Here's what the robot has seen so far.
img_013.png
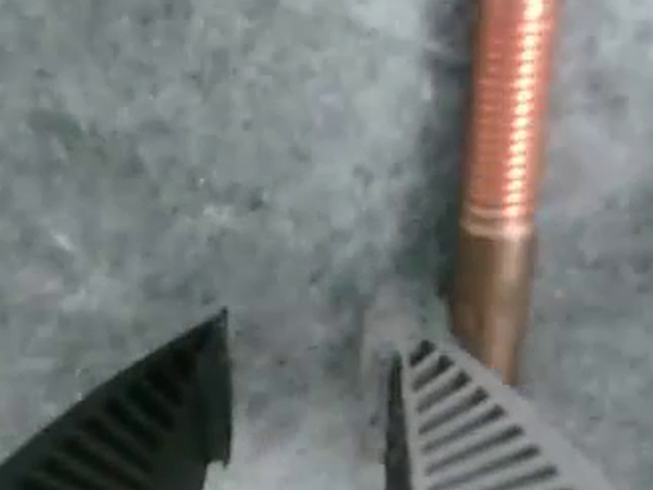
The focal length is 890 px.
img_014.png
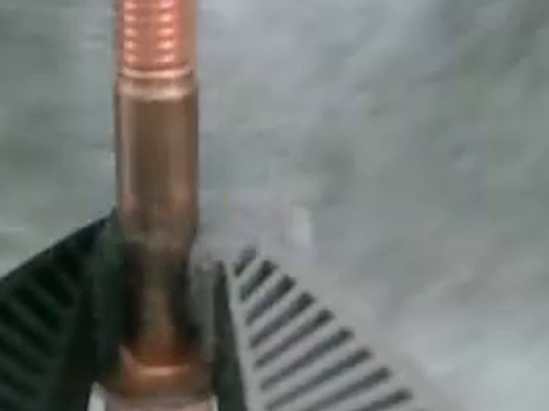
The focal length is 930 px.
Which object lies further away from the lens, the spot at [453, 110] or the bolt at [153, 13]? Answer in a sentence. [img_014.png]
The spot at [453, 110] is more distant.
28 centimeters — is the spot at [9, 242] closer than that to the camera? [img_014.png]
Yes
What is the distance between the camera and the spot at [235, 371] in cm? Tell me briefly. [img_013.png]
About 12.7 centimeters.
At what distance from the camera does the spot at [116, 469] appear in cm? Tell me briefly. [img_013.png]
9.9 centimeters.
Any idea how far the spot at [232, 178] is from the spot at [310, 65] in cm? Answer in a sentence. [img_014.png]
My estimate is 2.3 centimeters.
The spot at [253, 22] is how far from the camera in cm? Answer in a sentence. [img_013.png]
The camera is 10.4 centimeters from the spot at [253, 22].
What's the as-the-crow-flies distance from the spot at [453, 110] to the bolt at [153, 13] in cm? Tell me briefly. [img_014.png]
5.6 centimeters or so.
